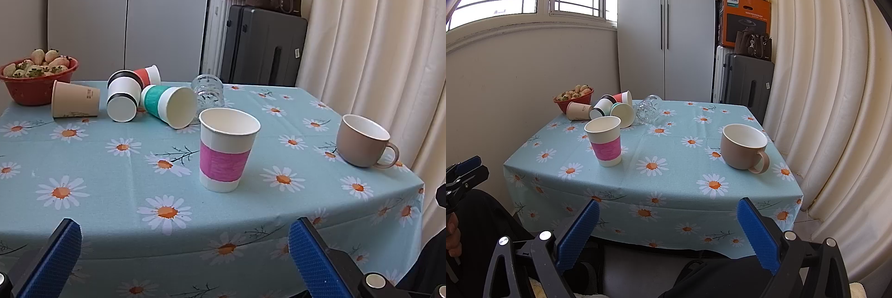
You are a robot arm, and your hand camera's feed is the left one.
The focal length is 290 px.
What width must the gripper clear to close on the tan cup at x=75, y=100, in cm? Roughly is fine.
6 cm.
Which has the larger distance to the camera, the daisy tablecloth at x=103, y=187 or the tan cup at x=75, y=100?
The tan cup.
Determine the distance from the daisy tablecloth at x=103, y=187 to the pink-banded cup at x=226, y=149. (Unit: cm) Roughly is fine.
16 cm.
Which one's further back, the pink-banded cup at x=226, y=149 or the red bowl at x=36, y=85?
The red bowl.
